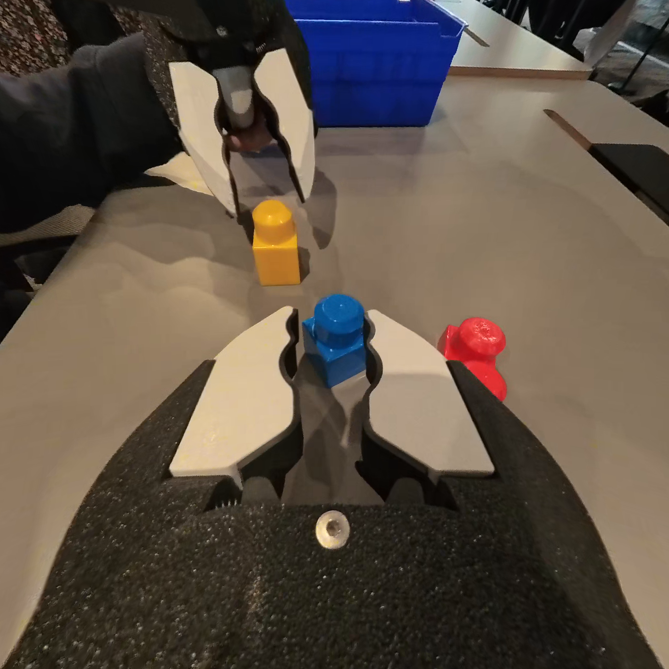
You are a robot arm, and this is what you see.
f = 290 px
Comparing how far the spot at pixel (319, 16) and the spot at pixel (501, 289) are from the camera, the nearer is the spot at pixel (501, 289).
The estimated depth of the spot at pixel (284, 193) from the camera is 304 mm.
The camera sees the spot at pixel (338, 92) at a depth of 360 mm.
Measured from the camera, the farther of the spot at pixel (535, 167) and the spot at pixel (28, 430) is the spot at pixel (535, 167).
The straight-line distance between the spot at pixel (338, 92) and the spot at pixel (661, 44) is 5826 mm.
